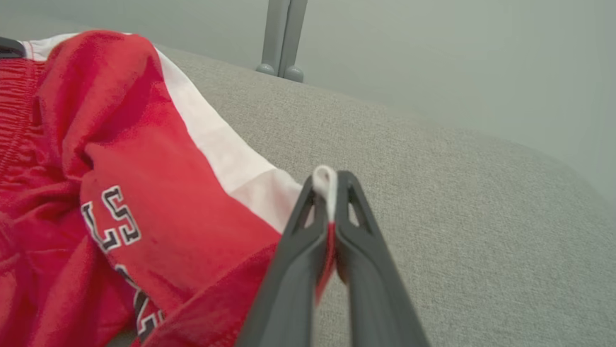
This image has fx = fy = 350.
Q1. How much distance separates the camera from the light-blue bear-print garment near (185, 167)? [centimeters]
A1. The camera can't see the light-blue bear-print garment from here.

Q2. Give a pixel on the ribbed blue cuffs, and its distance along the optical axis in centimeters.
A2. I don't see the ribbed blue cuffs anywhere in the frame.

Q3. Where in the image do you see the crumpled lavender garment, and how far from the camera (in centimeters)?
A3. I can't find the crumpled lavender garment in this picture.

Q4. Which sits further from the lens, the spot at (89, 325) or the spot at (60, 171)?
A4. The spot at (60, 171)

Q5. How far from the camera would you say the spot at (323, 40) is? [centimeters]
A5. Approx. 65.7 cm

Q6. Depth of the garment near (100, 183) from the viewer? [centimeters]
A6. Approx. 13.8 cm

